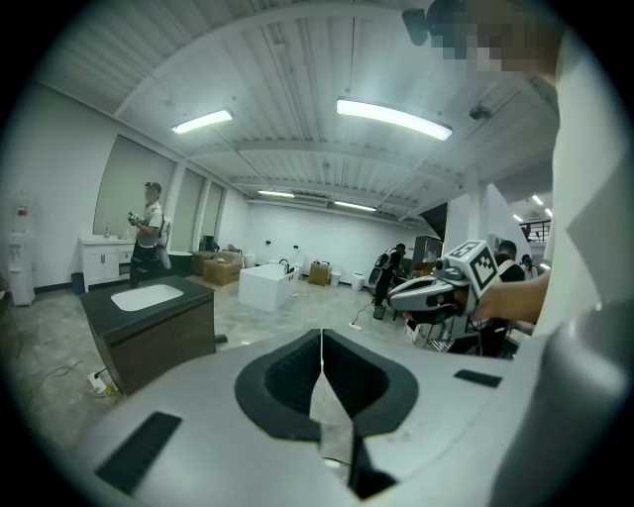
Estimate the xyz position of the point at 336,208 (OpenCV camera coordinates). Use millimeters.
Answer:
(586, -1614, 5174)

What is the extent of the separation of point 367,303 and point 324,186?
10.946ft

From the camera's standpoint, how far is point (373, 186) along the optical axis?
11.271 feet

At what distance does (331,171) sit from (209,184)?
3.43 meters

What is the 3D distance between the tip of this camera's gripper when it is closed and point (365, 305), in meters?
3.80

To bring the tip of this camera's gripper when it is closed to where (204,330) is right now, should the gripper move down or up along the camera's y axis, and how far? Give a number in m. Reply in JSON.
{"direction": "down", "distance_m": 0.515}

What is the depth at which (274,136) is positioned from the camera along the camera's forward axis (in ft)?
6.88

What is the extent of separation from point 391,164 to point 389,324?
2.88 m

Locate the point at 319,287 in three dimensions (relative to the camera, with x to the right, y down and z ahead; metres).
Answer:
(-0.011, 1.048, 4.519)

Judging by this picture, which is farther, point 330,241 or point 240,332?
point 330,241

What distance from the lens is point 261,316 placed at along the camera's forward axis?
213.5 cm

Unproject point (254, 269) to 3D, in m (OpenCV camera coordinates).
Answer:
(-1.242, 0.307, 2.682)

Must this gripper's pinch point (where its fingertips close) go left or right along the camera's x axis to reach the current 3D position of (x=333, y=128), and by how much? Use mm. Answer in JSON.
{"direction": "right", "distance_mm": 185}

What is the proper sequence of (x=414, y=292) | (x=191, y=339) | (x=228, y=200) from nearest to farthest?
(x=414, y=292) → (x=191, y=339) → (x=228, y=200)

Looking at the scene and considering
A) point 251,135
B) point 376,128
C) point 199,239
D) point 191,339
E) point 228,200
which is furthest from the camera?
point 228,200

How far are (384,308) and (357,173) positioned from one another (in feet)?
9.68

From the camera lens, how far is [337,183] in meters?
3.68

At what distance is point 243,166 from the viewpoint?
3319 millimetres

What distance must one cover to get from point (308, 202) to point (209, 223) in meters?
3.31

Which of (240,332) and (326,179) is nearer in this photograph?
(240,332)

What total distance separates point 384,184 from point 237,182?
421.9 centimetres

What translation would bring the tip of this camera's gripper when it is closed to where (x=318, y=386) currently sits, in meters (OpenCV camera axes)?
(-0.021, 1.159, 0.983)

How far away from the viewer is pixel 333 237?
5.36 m

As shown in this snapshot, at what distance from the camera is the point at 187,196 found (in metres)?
3.00

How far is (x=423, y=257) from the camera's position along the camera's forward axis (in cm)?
335.2

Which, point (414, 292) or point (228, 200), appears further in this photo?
point (228, 200)

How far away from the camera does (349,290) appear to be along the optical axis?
4.78 meters
